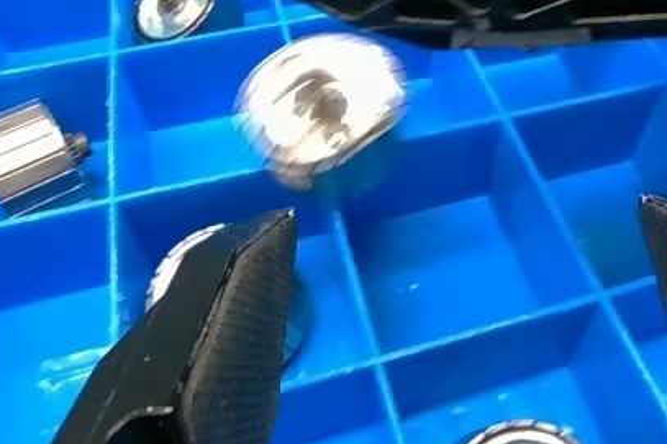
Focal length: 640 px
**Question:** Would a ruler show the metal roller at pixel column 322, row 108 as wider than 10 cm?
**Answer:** no

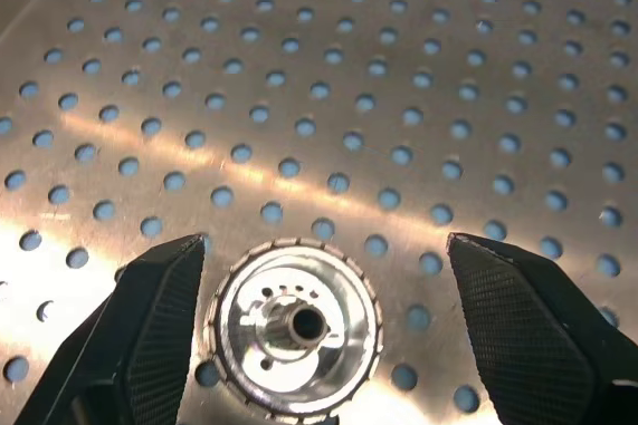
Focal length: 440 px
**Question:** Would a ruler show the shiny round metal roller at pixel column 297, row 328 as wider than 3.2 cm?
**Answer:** yes

